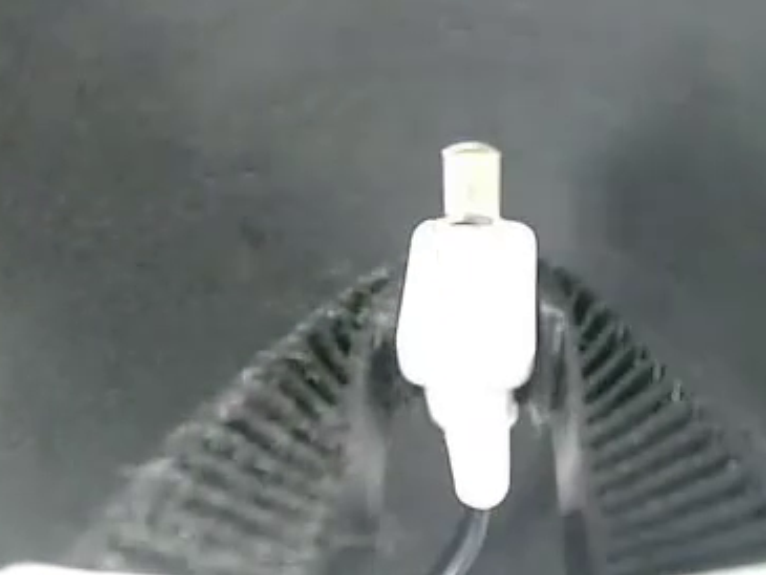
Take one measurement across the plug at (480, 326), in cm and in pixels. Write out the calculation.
Physical size ≈ 1.7 cm
Opposite edges: (400, 315), (537, 334)
Apparent size = √((537 - 400)² + (334 - 315)²) = 138 px
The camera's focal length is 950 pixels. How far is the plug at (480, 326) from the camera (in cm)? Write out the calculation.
Depth = focal length × physical size / apparent size = 950 × 1.7 / 138 = 11.7 cm
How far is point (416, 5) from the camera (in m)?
0.151
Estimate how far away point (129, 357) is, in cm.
16.8
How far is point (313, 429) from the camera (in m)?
0.099
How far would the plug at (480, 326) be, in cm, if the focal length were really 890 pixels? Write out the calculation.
Depth = focal length × physical size / apparent size = 890 × 1.7 / 138 = 11.0 cm
